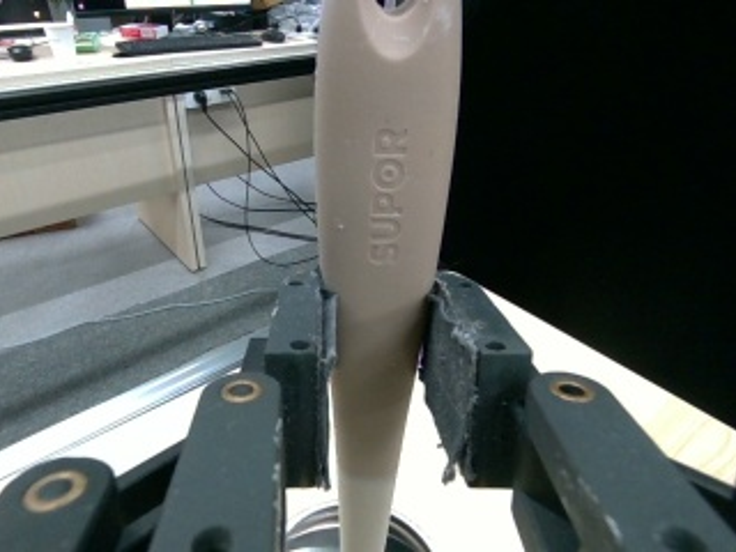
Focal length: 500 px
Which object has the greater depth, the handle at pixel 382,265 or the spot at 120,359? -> The spot at 120,359.
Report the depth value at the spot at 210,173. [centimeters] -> Approx. 166.9 cm.
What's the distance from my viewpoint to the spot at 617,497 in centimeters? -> Approx. 5.5 cm.
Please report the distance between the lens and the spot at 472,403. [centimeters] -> Approx. 8.0 cm.
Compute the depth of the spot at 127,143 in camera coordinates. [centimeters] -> Approx. 144.1 cm.
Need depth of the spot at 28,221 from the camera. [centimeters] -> Approx. 135.4 cm.
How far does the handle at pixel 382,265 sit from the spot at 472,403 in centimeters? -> Approx. 3.0 cm.
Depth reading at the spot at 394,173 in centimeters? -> Approx. 8.8 cm.
